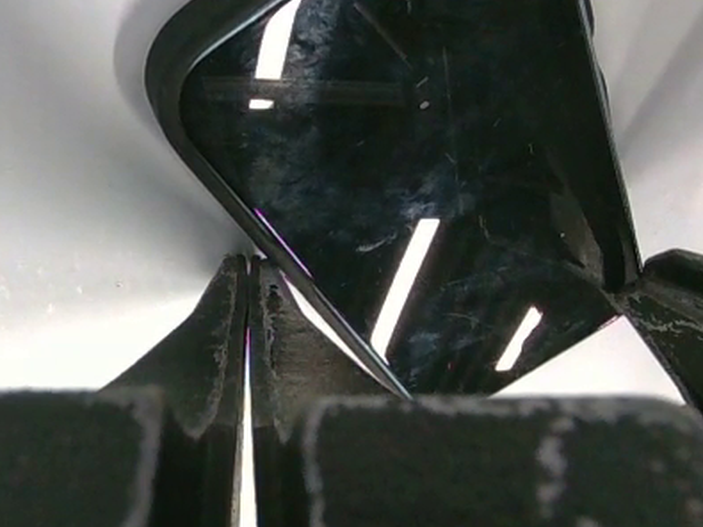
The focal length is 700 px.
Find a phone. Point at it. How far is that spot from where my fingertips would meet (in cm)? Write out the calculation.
Where the fingertips would meet: pixel (244, 262), depth ≈ 14.9 cm
Phone: pixel (383, 89), depth ≈ 12.2 cm
Forward = object depth − fingertip depth = 12.2 − 14.9 = -2.7 cm
Right of the fingertips ≈ 2.5 cm
Down from the fingertips ≈ -3.3 cm
Straight-line distance = √(forward² + right² + down²) = √((-2.7)² + 2.5² + (-3.3)²) = 4.9 cm
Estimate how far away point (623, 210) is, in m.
0.167
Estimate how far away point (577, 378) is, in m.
0.243
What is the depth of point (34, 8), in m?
0.102
